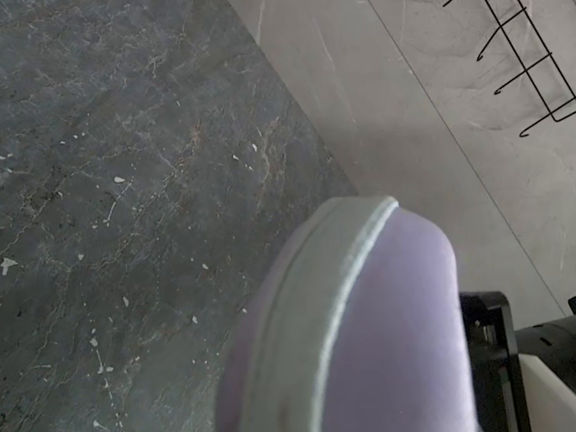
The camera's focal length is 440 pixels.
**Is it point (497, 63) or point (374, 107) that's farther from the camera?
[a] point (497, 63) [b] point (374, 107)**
b

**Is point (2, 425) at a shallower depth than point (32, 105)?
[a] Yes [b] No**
a

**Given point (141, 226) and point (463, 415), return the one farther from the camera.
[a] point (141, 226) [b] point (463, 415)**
a

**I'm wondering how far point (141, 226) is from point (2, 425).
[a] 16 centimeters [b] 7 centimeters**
a

